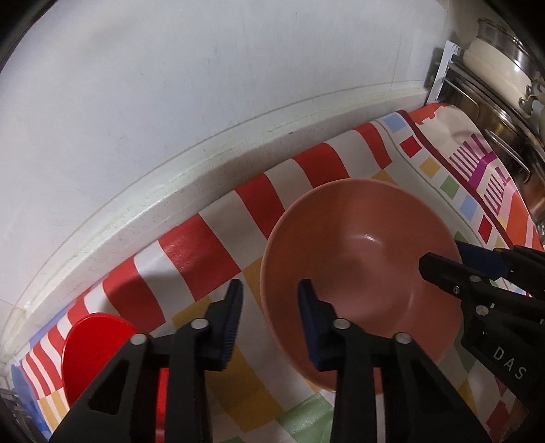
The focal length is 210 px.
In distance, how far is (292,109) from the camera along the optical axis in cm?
16.8

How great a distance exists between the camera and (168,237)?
0.506 ft

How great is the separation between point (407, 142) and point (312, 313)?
25.1 centimetres

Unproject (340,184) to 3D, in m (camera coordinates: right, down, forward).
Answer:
(0.045, -0.031, 0.127)

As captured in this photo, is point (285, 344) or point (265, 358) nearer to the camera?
point (285, 344)

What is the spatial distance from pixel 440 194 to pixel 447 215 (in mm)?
28

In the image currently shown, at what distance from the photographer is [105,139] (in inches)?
3.77

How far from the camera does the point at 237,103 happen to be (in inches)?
5.44

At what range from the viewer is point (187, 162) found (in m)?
0.151

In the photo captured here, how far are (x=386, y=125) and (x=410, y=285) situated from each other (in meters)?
0.191

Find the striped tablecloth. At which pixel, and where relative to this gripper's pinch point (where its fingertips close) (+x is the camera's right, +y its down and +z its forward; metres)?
(211, 252), offset (-0.045, -0.019, 0.029)

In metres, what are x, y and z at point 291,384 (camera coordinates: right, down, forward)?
(0.015, 0.106, 0.117)

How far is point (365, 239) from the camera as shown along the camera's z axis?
14.5 cm

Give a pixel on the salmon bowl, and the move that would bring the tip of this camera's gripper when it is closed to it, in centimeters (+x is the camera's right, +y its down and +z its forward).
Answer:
(360, 258), offset (6.7, -1.5, 1.3)

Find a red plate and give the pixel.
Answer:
[99,344]

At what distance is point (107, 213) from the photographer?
0.439 ft

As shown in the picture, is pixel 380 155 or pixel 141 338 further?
pixel 380 155

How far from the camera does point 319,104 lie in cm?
17.8

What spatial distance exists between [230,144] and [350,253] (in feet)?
0.420
